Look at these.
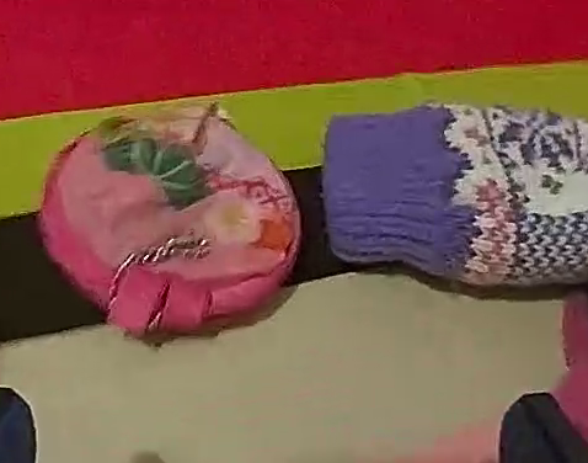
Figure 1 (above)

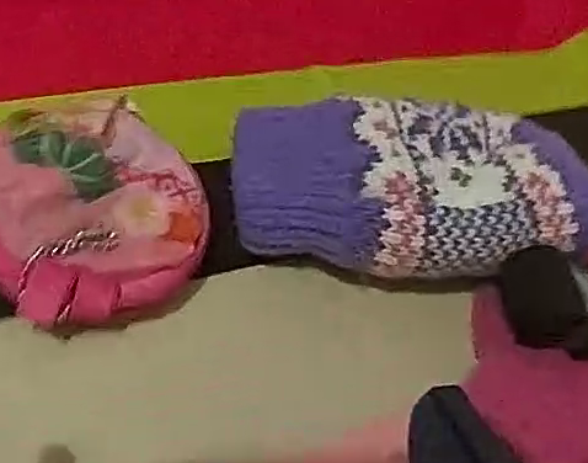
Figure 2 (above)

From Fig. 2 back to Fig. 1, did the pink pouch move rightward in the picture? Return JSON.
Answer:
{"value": "yes"}
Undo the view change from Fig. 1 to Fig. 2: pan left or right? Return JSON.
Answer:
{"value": "left"}
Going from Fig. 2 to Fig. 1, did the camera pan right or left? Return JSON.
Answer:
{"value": "left"}
